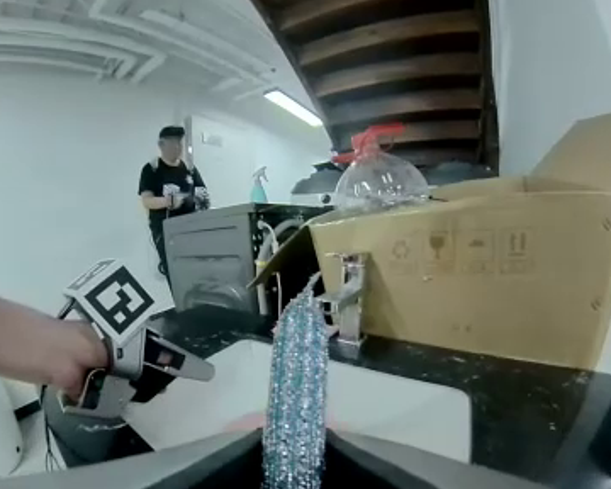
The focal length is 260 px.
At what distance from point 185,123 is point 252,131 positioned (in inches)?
36.59

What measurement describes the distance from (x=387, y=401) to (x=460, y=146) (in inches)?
91.69

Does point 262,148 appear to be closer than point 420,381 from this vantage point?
No

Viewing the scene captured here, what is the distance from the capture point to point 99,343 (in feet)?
0.638

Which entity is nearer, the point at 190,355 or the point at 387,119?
the point at 190,355

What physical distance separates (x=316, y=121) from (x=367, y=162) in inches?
130.10

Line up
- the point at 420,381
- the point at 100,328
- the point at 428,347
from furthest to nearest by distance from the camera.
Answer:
the point at 428,347
the point at 420,381
the point at 100,328

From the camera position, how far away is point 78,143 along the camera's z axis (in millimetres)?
1633

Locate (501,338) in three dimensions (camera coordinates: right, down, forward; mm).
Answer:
(339, 144, 359)

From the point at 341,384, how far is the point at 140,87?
2.855m

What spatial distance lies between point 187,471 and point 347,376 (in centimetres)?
36.8

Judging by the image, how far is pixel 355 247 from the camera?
0.482 meters

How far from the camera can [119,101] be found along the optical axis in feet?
6.207

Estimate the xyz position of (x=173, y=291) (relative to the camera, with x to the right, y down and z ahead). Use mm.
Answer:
(-599, 194, 1075)

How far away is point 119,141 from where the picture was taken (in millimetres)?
1915

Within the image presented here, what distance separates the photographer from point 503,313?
35.2 cm

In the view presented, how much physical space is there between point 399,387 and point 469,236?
0.839 ft

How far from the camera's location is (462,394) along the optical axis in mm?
288

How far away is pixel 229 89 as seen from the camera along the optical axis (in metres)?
2.730

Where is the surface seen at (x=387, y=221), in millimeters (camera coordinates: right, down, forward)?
(140, -42, 438)

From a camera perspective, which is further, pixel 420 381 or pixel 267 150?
pixel 267 150

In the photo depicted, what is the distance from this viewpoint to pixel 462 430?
226 millimetres

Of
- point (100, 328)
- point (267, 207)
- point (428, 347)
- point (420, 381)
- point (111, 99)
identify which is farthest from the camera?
point (111, 99)
